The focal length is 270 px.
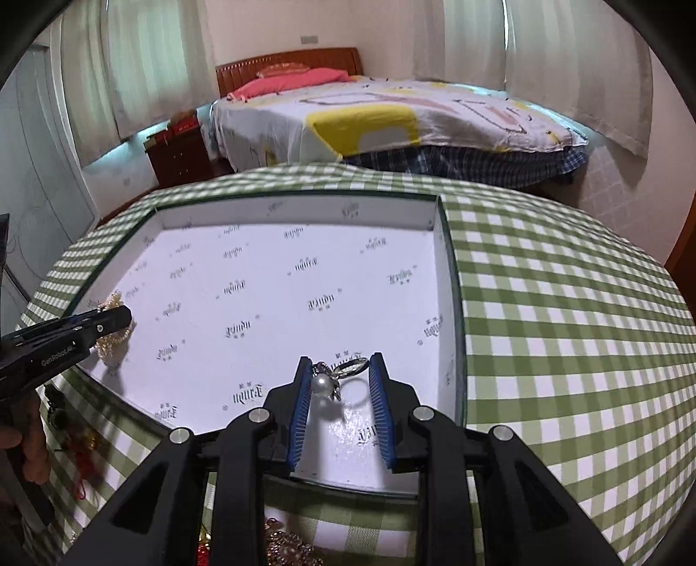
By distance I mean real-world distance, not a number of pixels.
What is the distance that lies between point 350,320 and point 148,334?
0.159m

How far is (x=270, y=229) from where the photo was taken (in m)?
0.242

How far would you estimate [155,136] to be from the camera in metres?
1.318

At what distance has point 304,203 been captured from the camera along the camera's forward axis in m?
0.229

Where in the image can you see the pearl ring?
(335,378)

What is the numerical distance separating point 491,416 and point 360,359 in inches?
3.15

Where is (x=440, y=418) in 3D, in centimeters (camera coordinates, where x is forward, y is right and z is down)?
(7.2, 3.1, 3.7)

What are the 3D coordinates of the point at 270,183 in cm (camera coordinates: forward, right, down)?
(31.7, -8.9, -15.1)

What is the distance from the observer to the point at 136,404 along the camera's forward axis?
132 millimetres

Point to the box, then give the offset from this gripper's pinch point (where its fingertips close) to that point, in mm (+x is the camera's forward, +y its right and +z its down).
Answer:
(448,305), offset (13, 61, -33)

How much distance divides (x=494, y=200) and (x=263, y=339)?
270 millimetres

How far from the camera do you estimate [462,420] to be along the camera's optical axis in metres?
0.088

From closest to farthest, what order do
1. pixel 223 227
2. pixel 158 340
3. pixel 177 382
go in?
pixel 177 382
pixel 158 340
pixel 223 227

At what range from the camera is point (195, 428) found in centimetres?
12.3

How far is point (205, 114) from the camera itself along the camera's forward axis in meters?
1.577

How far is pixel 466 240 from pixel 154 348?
268 millimetres

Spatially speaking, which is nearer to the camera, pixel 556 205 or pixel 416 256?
pixel 416 256

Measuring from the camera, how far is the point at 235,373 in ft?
0.480

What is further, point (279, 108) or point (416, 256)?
point (279, 108)

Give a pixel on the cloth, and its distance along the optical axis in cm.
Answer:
(566, 348), 13.1 cm
